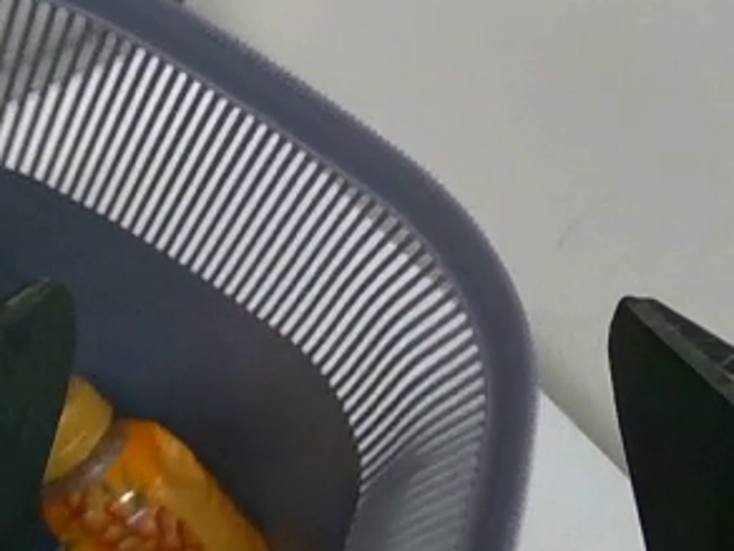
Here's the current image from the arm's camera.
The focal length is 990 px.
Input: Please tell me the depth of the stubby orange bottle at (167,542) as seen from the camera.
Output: 385mm.
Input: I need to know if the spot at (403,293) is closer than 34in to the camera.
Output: Yep.
